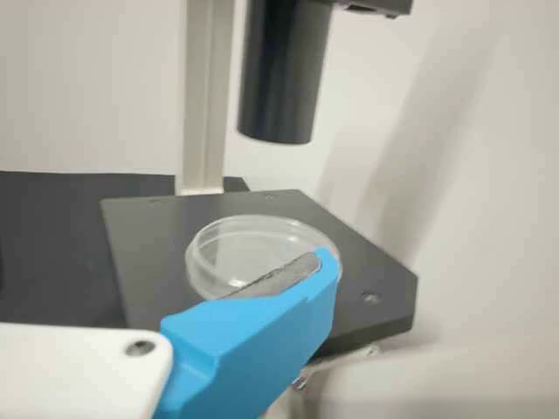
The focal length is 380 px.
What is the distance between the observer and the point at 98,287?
0.489 m

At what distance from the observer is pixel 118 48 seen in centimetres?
76.2

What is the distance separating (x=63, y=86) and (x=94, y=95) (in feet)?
0.186

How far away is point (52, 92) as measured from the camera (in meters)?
0.764

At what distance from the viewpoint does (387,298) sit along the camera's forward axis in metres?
0.226

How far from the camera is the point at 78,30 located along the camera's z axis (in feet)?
2.400

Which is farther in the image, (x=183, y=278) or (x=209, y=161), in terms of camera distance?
(x=209, y=161)

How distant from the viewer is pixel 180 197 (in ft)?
1.074

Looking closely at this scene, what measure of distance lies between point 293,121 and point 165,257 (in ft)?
0.376

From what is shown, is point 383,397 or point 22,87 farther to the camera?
point 22,87

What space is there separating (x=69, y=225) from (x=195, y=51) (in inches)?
17.92

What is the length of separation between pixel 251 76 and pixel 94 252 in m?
0.455

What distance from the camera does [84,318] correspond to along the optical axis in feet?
1.424

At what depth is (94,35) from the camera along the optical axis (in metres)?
0.743

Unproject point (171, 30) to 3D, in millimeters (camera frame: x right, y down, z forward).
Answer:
(-219, -359, 775)

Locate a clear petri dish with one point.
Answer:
(249, 251)

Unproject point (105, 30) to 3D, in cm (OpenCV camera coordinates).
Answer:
(-33.7, -34.5, 74.3)

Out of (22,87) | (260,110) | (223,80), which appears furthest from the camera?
(22,87)
